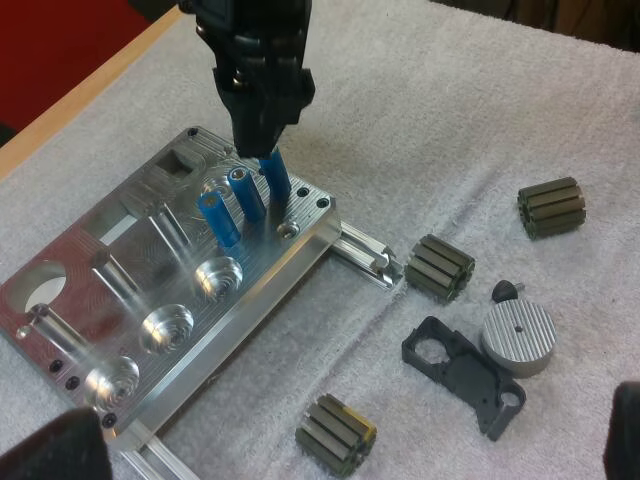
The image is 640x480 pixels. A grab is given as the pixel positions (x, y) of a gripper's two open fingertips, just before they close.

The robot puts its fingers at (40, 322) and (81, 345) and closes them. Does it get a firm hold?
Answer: Yes

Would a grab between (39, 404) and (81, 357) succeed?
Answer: No

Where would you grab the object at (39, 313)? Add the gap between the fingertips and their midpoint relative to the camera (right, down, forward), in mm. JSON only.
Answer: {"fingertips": [[40, 355], [82, 312]], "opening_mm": 39, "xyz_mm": [-191, 58, 432]}

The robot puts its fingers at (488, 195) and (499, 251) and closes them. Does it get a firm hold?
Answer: No

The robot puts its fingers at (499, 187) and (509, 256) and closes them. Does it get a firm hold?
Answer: No

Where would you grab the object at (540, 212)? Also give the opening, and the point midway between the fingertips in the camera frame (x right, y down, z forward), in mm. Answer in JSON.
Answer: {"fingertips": [[509, 222], [590, 207]], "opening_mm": 62, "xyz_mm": [171, -29, 483]}

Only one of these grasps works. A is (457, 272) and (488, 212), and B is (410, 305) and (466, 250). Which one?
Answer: B

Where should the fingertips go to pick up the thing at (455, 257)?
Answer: [[403, 258], [475, 296]]

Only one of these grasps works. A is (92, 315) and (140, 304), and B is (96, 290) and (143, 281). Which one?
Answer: B

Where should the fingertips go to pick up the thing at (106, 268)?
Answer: [[97, 300], [140, 264]]

